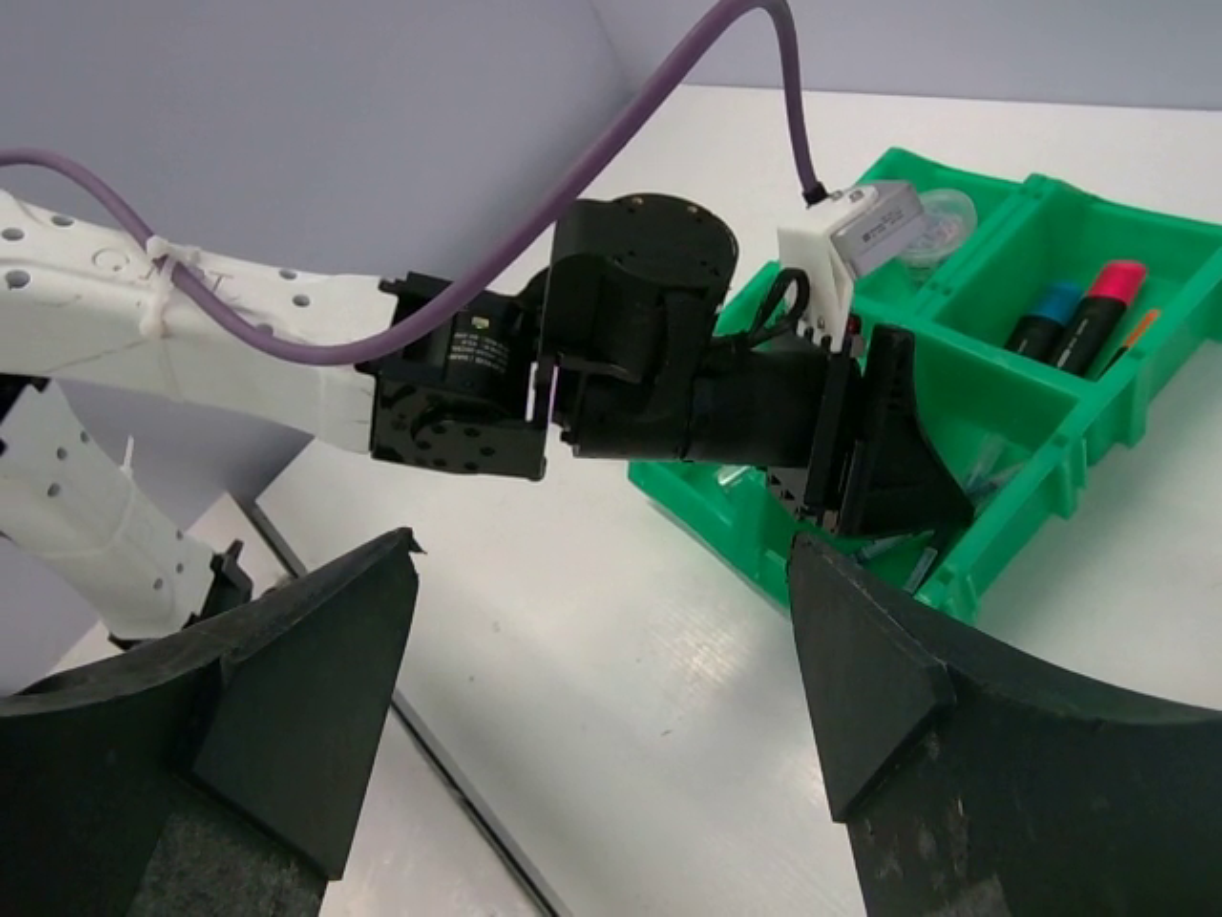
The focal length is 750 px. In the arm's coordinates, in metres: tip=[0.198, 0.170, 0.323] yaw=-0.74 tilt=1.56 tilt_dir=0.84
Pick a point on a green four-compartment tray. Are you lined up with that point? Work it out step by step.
Green four-compartment tray: at (1045, 230)
Going straight down, the gripper lands at: (895, 855)
Offset right in the image ~ 0.175 m
Offset up in the image ~ 0.328 m
Image right, in the arm's axes = (cos(yaw), sin(yaw)) = (cos(-0.74), sin(-0.74)) = (0.738, -0.674)
Image up, in the arm's axes = (-sin(yaw), cos(yaw)) = (0.674, 0.738)
Move = offset right * image right + offset up * image up = 0.175 * (0.738, -0.674) + 0.328 * (0.674, 0.738) = (0.350, 0.124) m
Target = tip + move = (0.198, 0.170) + (0.350, 0.124) = (0.548, 0.294) m
Length of the move = sqrt(0.350**2 + 0.124**2) = 0.371 m
Lined up (within 0.02 m)? 0.371 >= 0.02, so no
